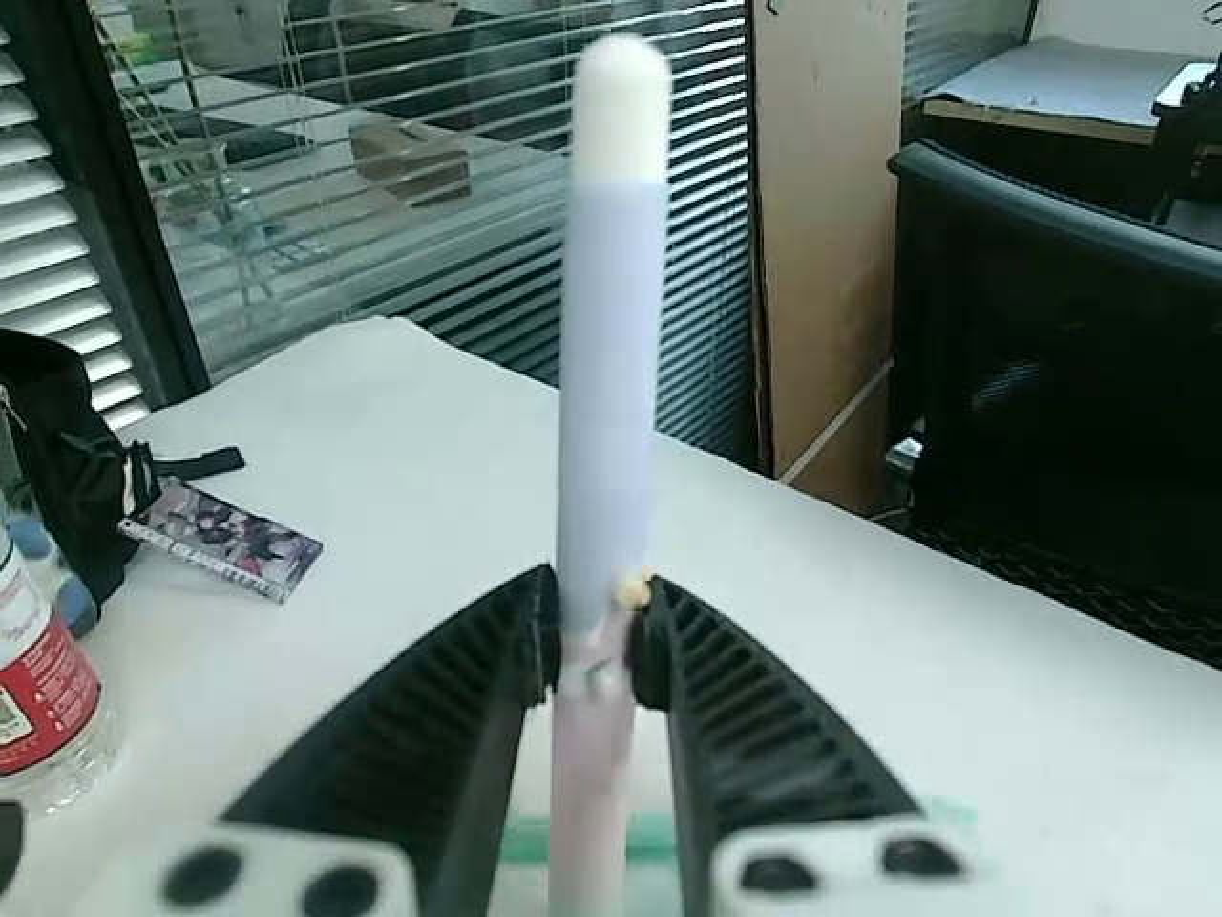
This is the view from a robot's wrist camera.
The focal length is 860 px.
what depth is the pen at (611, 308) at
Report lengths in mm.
117 mm
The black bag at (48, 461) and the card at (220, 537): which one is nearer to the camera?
the black bag
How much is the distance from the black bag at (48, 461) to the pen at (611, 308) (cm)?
41.7 cm
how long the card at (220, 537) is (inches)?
3.7 in
